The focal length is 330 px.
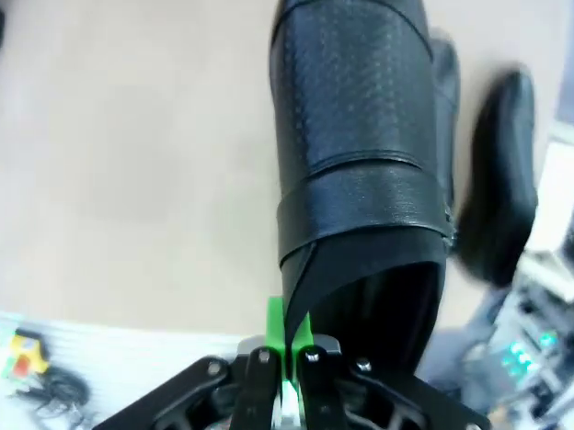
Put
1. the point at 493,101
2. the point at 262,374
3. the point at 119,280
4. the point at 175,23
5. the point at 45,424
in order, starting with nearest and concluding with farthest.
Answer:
the point at 262,374, the point at 175,23, the point at 493,101, the point at 119,280, the point at 45,424

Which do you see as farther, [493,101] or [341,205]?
[493,101]

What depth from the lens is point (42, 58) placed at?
0.235 meters

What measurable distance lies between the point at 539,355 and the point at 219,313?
2.235 m

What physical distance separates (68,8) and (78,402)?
85.3 centimetres

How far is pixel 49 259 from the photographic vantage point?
0.335 meters

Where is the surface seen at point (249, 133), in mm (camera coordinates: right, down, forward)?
(-35, -77, 306)

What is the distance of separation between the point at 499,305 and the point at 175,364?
2.086m

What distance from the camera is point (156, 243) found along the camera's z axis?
13.62 inches

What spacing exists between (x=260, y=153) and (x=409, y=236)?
0.233 m

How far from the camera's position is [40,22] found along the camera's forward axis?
217 millimetres

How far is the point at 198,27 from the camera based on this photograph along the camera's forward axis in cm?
25.3

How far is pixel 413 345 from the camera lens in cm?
12.7

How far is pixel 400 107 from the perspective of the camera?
0.374 ft

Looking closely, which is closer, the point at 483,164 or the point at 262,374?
the point at 262,374

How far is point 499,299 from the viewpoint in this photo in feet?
6.001

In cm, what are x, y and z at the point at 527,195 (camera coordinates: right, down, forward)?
(24.8, -2.2, 28.0)

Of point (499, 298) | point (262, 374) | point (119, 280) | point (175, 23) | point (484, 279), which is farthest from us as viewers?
point (499, 298)

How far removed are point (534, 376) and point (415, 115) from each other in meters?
2.410

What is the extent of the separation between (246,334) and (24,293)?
325 mm

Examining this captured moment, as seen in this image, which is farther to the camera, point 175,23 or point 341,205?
point 175,23

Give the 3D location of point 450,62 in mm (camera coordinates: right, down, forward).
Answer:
(151, -141, 261)

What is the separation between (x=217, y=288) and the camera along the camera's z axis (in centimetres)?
38.4
